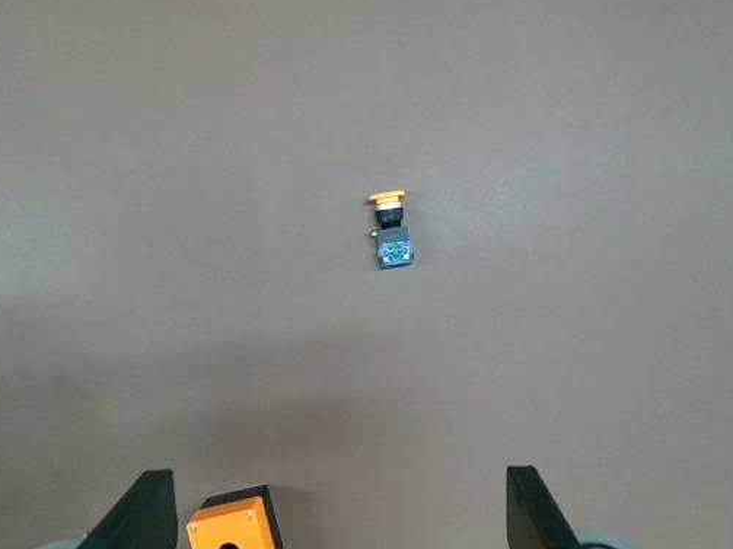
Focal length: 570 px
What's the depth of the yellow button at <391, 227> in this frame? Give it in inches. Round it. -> 23 inches.
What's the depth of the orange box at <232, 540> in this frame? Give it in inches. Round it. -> 22 inches.
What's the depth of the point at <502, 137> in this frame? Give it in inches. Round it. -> 24 inches.
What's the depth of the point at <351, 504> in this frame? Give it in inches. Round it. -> 24 inches.
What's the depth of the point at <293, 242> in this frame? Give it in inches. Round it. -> 24 inches.
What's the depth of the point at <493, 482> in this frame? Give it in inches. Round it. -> 24 inches.
